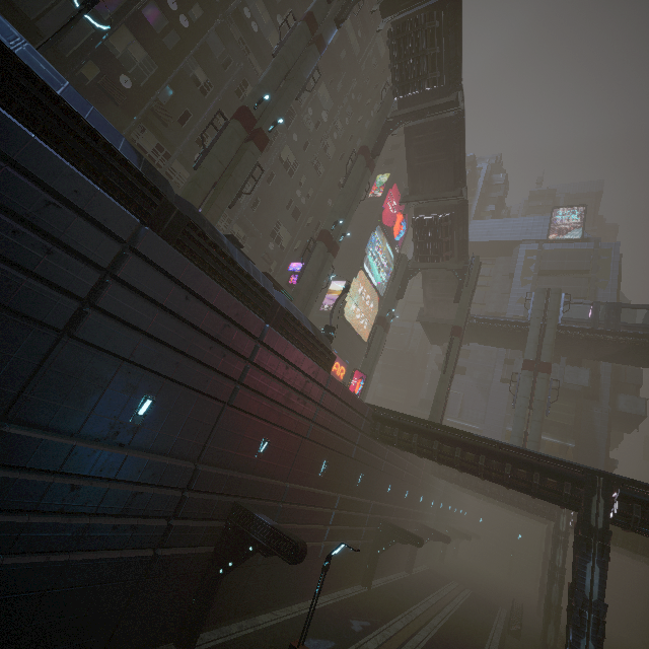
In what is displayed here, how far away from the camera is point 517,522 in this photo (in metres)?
61.5

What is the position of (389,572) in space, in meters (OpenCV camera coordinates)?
(6.28, 23.82, 31.17)

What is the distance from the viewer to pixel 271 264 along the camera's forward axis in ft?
93.5

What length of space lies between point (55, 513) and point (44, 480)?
119cm

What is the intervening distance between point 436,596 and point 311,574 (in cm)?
1864

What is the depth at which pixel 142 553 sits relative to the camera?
1052 cm

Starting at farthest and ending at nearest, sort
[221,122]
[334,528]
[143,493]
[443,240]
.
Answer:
[443,240]
[221,122]
[334,528]
[143,493]

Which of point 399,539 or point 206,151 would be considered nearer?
point 206,151

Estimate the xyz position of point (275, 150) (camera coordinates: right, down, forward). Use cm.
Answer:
(-408, -1444, 2694)

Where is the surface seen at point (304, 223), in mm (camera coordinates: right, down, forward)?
(-1918, -9785, 31469)

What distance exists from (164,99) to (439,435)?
2714cm

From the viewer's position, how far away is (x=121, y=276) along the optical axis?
9.03 meters

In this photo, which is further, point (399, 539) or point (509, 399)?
point (509, 399)

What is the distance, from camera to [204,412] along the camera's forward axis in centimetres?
1201

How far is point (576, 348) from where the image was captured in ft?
107

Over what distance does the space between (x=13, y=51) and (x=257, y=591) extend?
830 inches

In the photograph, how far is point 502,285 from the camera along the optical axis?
53312 mm

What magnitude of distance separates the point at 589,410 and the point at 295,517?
3816 cm

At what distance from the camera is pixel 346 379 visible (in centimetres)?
4034

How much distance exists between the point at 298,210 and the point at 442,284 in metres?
17.4

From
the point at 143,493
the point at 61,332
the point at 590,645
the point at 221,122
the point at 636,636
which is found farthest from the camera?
the point at 636,636

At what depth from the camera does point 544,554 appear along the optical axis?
41219 mm

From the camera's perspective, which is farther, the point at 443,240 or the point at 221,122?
the point at 443,240
